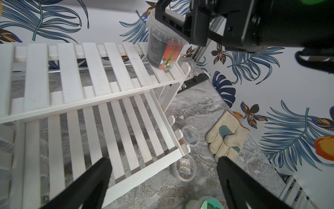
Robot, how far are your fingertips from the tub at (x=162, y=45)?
Something like 5.8 in.
